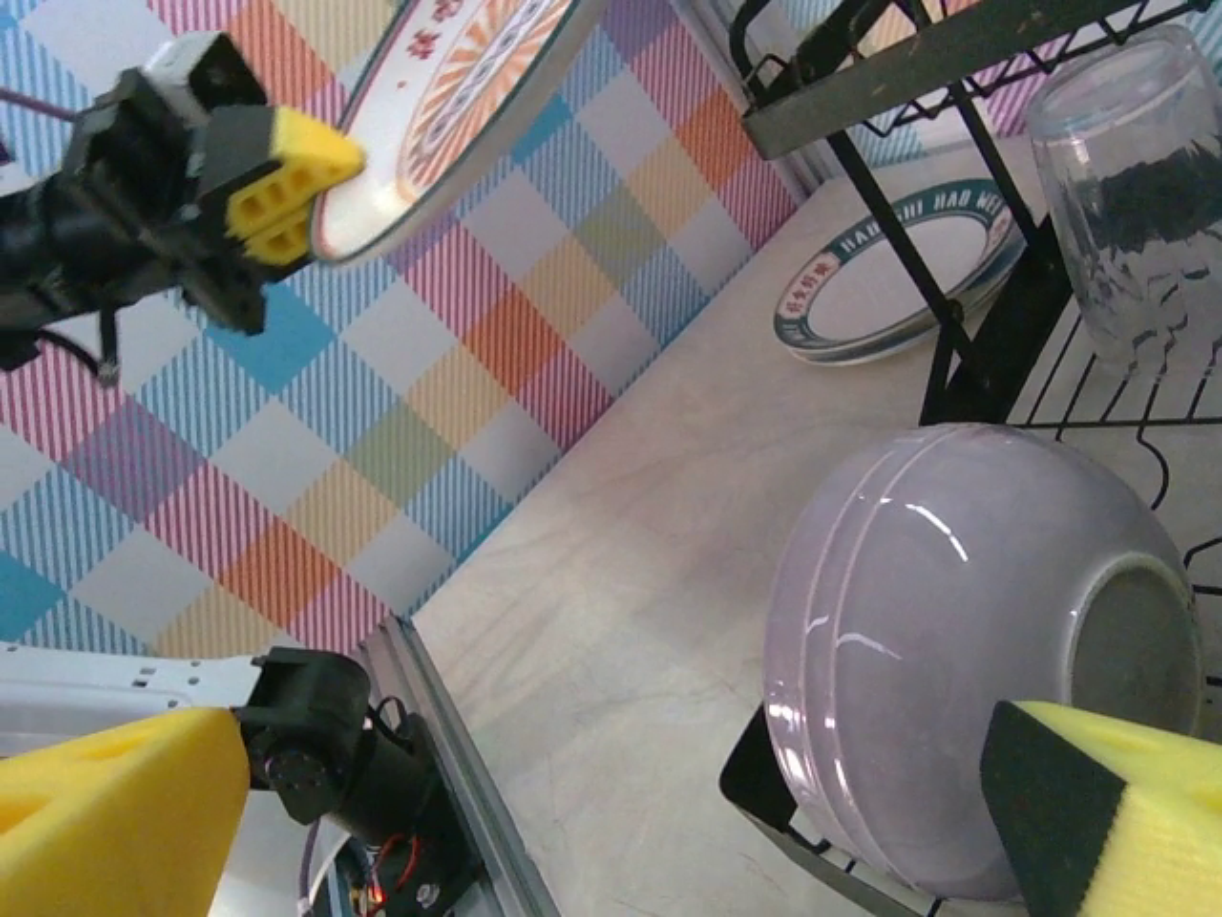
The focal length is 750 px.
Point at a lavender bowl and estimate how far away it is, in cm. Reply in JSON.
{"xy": [936, 648], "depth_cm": 19.5}
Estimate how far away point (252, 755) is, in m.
0.45
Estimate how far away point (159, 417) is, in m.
0.70
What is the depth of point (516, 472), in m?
0.86
